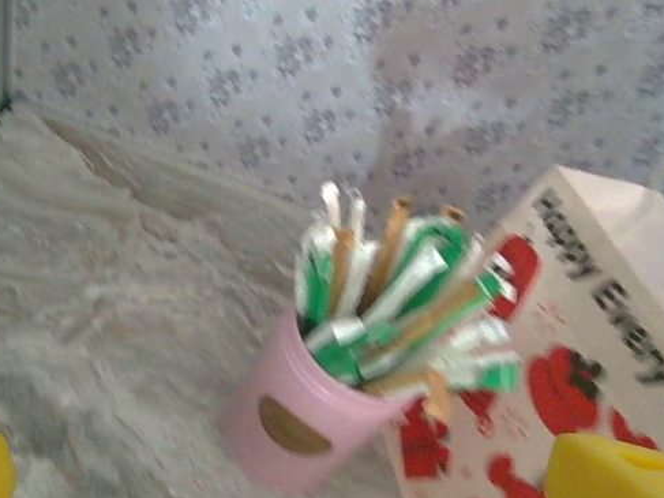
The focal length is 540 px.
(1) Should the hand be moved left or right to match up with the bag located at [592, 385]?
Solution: right
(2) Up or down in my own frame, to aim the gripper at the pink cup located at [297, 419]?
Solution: down
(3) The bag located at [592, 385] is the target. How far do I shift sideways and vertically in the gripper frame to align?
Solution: right by 7.3 inches, down by 5.0 inches
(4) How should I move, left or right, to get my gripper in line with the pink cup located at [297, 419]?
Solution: right
